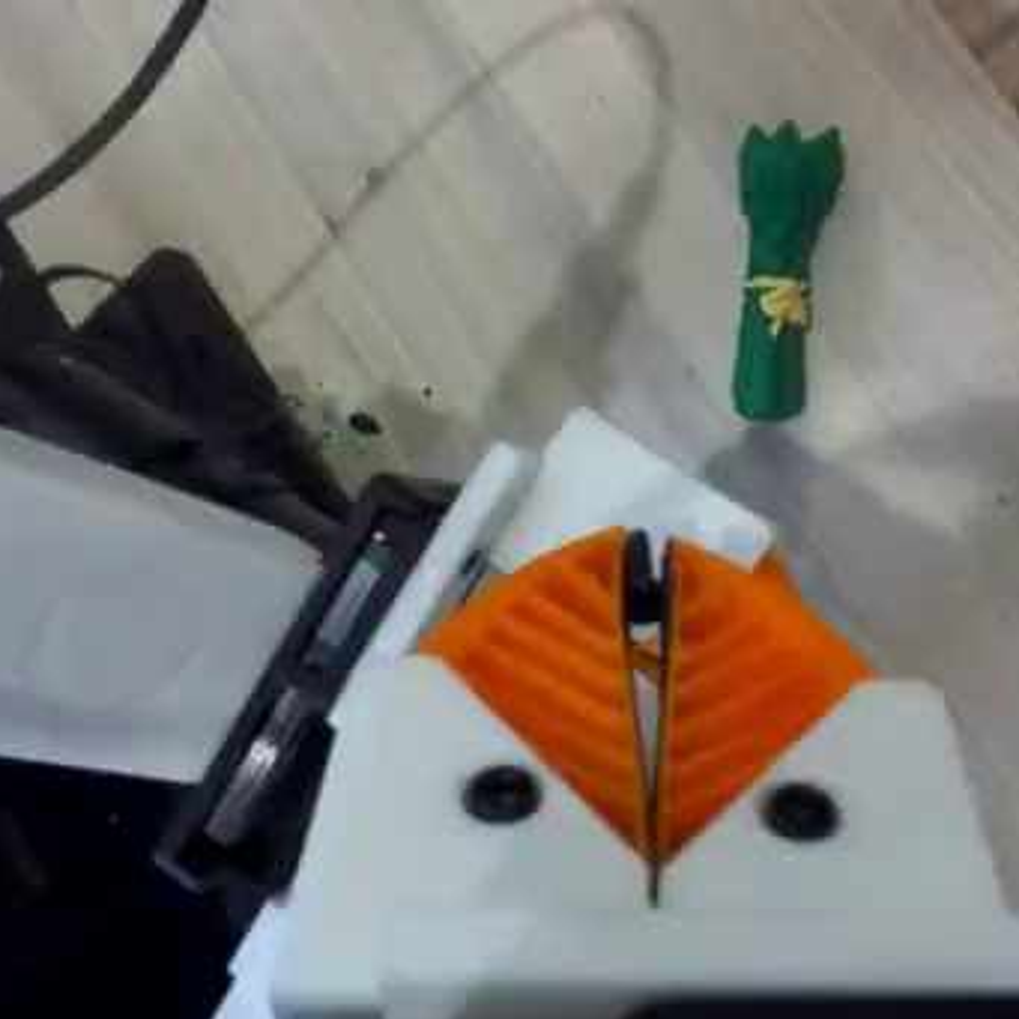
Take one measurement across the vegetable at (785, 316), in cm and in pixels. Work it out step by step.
Real span ≈ 9.7 cm
Edge pixels: (782, 420), (793, 125)
Span in the image = √((793 − 782)² + (420 − 125)²) = 295 px
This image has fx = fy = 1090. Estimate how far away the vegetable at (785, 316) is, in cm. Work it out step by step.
Distance from the camera = focal length × real span ÷ span in the image = 1090 × 9.7 ÷ 295 = 35.8 cm
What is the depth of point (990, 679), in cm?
38.0
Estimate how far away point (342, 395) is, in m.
0.45
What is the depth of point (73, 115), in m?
0.48
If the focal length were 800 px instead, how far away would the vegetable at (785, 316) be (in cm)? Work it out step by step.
Distance from the camera = focal length × real span ÷ span in the image = 800 × 9.7 ÷ 295 = 26.3 cm
